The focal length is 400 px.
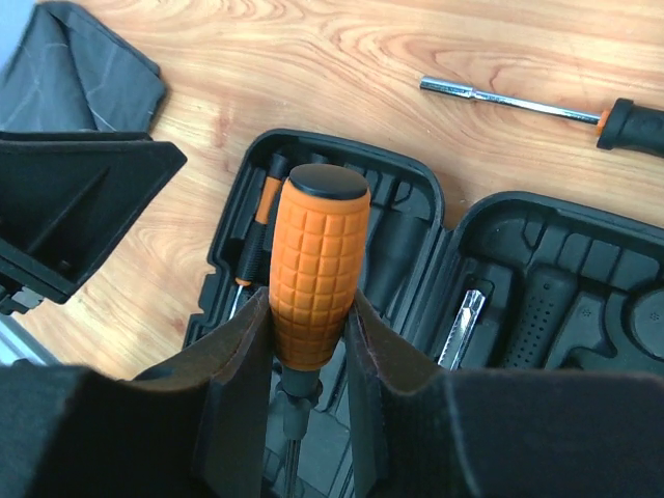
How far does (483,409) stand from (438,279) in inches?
7.61

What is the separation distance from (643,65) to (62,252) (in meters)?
0.295

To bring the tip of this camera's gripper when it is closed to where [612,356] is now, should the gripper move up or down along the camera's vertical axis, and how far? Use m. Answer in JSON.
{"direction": "down", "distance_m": 0.035}

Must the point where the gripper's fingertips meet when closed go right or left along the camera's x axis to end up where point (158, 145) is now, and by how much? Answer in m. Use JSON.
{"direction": "left", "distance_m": 0.074}

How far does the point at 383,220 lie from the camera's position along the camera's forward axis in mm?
254

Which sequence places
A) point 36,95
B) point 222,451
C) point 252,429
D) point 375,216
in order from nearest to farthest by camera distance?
point 222,451 → point 252,429 → point 375,216 → point 36,95

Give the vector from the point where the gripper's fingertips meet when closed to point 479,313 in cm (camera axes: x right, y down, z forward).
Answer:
(8.7, 1.7, 6.6)

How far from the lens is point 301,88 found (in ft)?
0.971

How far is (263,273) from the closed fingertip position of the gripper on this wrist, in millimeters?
143

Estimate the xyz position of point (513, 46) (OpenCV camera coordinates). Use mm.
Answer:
(108, -117, 234)

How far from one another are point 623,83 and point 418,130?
0.357 feet

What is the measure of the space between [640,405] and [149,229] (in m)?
0.380

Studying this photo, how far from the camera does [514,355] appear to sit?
0.691 ft

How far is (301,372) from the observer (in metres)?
0.133

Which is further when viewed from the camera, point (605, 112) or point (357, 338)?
point (605, 112)

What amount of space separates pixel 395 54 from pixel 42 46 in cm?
36.1

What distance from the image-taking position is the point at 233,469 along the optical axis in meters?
0.074

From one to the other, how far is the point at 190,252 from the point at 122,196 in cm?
16.0

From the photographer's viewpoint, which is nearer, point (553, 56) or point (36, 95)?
point (553, 56)

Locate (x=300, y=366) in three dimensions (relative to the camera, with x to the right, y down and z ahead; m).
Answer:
(-0.009, 0.038, 0.127)

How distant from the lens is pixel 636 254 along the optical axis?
19.9cm

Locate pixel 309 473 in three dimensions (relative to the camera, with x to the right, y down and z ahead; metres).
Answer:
(-0.013, 0.152, 0.268)

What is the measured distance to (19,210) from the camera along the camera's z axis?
0.521 feet

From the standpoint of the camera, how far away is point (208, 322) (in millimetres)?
289

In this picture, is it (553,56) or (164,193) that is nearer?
(553,56)

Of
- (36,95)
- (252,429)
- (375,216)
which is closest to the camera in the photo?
(252,429)

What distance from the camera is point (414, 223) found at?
24.7 cm
